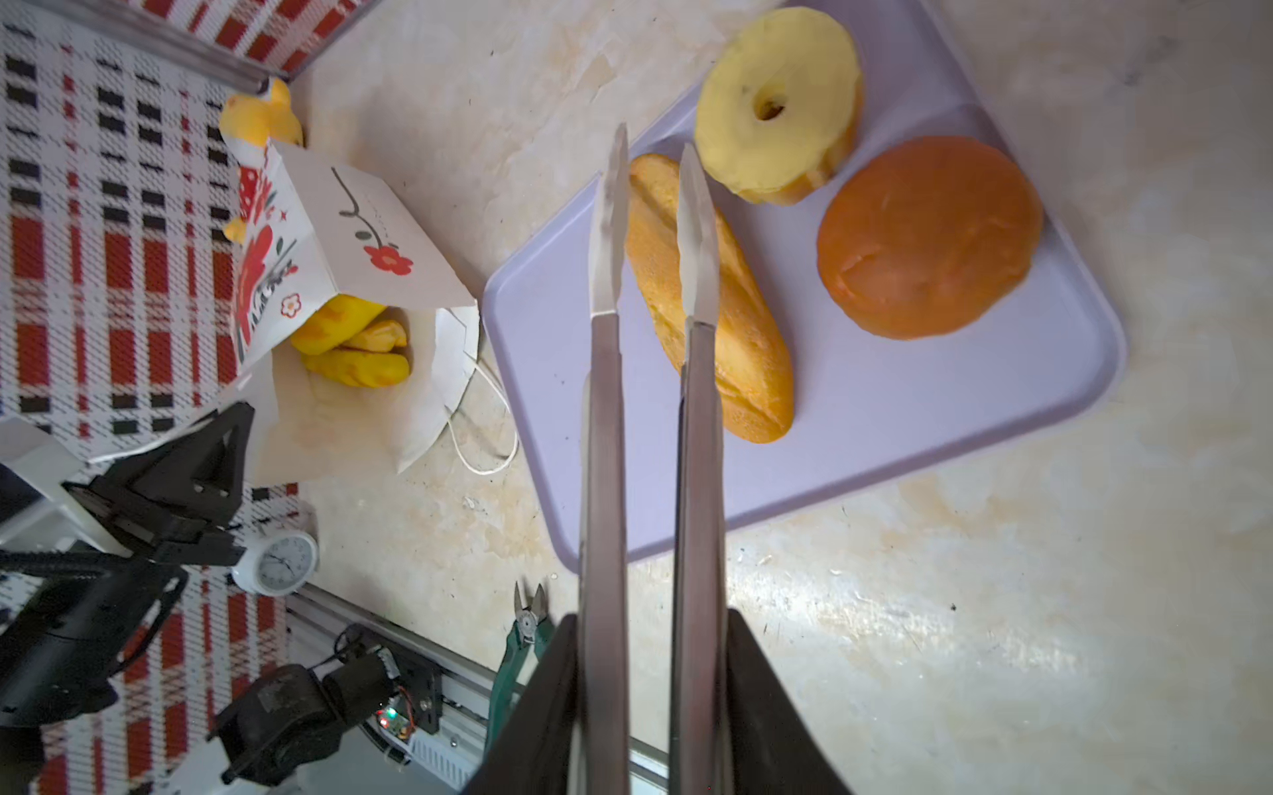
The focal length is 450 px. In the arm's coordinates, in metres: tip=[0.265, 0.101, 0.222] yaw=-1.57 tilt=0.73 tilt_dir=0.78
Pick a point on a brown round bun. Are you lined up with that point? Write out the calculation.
Brown round bun: at (930, 234)
Where the gripper would land if lowered straight down: (822, 485)
Gap right in the image ≈ 0.057 m
Gap up in the image ≈ 0.119 m
Image right, in the arm's axes = (cos(yaw), sin(yaw)) = (cos(-1.57), sin(-1.57)) = (0.001, -1.000)
Image up, in the arm's axes = (-sin(yaw), cos(yaw)) = (1.000, 0.001)
Move = gap right * image right + gap up * image up = 0.057 * (0.001, -1.000) + 0.119 * (1.000, 0.001) = (0.119, -0.057) m
Goal = tip + move = (0.265, 0.101) + (0.119, -0.057) = (0.384, 0.044) m
Length of the move = sqrt(0.119^2 + (-0.057)^2) = 0.132 m
Lined up (within 0.02 m)? 0.132 >= 0.02, so no
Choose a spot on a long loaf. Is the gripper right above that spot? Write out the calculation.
Long loaf: at (744, 358)
Where the gripper would land if lowered straight down: (822, 485)
Gap right in the image ≈ -0.033 m
Gap up in the image ≈ 0.071 m
Image right, in the arm's axes = (cos(yaw), sin(yaw)) = (cos(-1.57), sin(-1.57)) = (0.001, -1.000)
Image up, in the arm's axes = (-sin(yaw), cos(yaw)) = (1.000, 0.001)
Move = gap right * image right + gap up * image up = -0.033 * (0.001, -1.000) + 0.071 * (1.000, 0.001) = (0.071, 0.033) m
Goal = tip + move = (0.265, 0.101) + (0.071, 0.033) = (0.336, 0.134) m
Length of the move = sqrt(0.071^2 + 0.033^2) = 0.078 m
Lined up (within 0.02 m)? 0.078 >= 0.02, so no
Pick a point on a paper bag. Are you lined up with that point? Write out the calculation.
Paper bag: at (345, 227)
Where the gripper would land if lowered straight down: (822, 485)
Gap right in the image ≈ -0.372 m
Gap up in the image ≈ 0.192 m
Image right, in the arm's axes = (cos(yaw), sin(yaw)) = (cos(-1.57), sin(-1.57)) = (0.001, -1.000)
Image up, in the arm's axes = (-sin(yaw), cos(yaw)) = (1.000, 0.001)
Move = gap right * image right + gap up * image up = -0.372 * (0.001, -1.000) + 0.192 * (1.000, 0.001) = (0.192, 0.372) m
Goal = tip + move = (0.265, 0.101) + (0.192, 0.372) = (0.457, 0.473) m
Length of the move = sqrt(0.192^2 + 0.372^2) = 0.419 m
Lined up (within 0.02 m)? 0.419 >= 0.02, so no
